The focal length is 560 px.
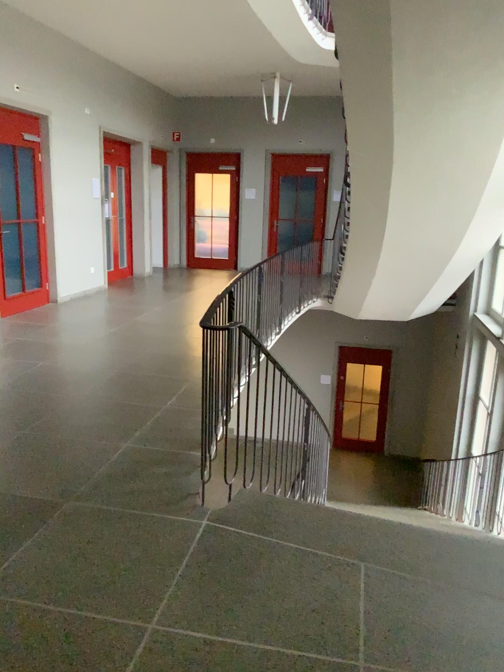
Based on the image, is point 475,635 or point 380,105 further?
point 380,105

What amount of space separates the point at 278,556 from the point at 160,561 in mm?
491

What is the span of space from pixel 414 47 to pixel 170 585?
129 inches

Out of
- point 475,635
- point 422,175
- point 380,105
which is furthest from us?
point 422,175

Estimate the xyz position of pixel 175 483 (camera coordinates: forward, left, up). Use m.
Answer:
(2.92, 0.39, -0.81)

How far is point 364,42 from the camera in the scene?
11.5 feet

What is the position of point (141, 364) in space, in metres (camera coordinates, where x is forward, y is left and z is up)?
(4.88, 0.96, -0.32)

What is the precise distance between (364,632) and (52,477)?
1.76 m

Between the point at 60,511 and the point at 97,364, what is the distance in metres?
2.34

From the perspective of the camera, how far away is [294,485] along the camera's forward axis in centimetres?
398

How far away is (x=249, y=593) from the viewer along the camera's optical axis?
2.12 m

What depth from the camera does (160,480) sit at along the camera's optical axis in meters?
2.94

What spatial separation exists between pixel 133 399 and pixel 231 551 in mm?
1922

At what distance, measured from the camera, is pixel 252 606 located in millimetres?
2049

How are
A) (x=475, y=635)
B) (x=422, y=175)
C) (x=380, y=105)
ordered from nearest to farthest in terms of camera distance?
(x=475, y=635)
(x=380, y=105)
(x=422, y=175)

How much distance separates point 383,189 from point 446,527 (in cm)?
292

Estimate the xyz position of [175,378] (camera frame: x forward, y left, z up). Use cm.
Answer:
(456, 61, -40)

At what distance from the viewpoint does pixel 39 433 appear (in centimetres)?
346

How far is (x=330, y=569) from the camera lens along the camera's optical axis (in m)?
2.27

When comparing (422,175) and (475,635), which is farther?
(422,175)

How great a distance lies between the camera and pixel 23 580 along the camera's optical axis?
2.13 m

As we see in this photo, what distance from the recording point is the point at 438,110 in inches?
152
